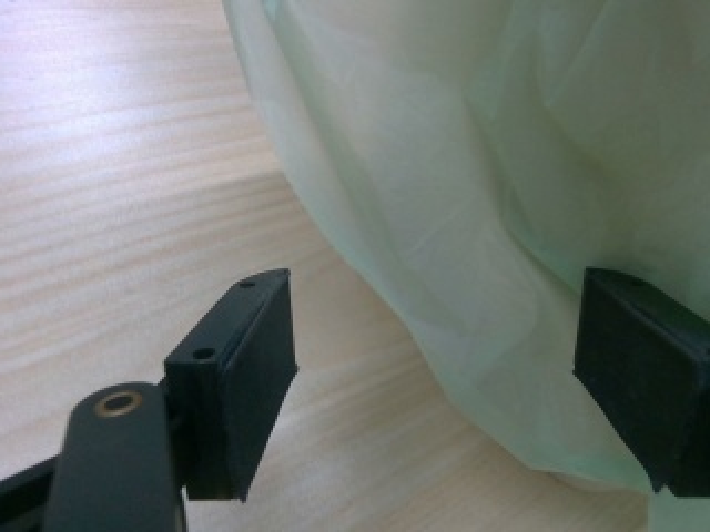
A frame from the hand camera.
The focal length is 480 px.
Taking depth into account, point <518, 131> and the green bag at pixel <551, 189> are 1.8 centimeters apart.
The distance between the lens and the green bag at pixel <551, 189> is 10.3 centimeters.
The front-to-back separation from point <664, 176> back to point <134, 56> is 14.6 centimeters.
